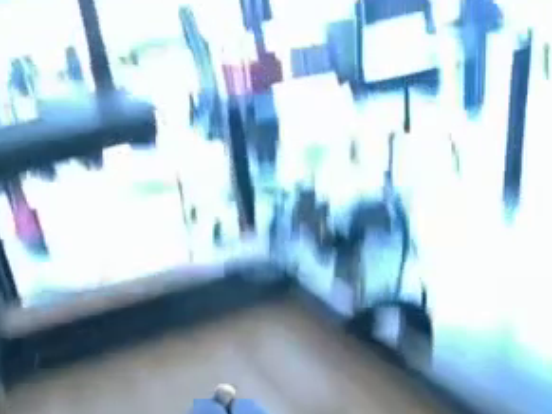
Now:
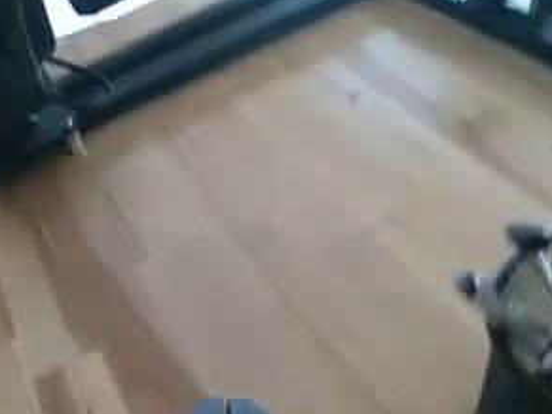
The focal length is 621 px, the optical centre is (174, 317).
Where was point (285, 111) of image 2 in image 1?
[178, 391]
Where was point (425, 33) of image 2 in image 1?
[311, 339]
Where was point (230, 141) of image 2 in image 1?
[124, 411]
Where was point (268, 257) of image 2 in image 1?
out of view
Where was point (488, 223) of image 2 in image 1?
out of view
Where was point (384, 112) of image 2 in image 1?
[257, 404]
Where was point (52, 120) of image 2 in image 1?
out of view
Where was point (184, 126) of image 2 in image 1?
[92, 392]
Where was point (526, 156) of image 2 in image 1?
out of view
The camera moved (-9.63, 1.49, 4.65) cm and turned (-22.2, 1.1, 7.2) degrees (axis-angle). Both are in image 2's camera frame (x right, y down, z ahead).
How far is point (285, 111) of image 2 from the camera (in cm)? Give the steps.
In image 1: (178, 391)
Lens distortion: small
Without the rotation = (178, 391) rotated by (22.2, -1.1, -7.2) degrees = (160, 146)
Disparity in x = 160 − 285 = -125 px
Pixels from centre = 160 − 174 = -14 px
Depth = (focal length × move right − pixels from centre × move ahead) / disparity = (621 × (-9.63) − (-14) × 4.65) / (-125) = (-5980.23 − (-65.1)) / (-125) = -5915.13 / (-125) = 47.3 cm
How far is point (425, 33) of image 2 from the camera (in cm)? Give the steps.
In image 1: (311, 339)
Lens distortion: small
Without the rotation = (311, 339) rotated by (22.2, -1.1, -7.2) degrees = (293, 71)
Disparity in x = 293 − 425 = -132 px
Pixels from centre = 293 − 174 = 119 px
Depth = (focal length × move right − pixels from centre × move ahead) / disparity = (621 × (-9.63) − 119 × 4.65) / (-132) = (-5980.23 − 553.35) / (-132) = -6533.58 / (-132) = 49.5 cm
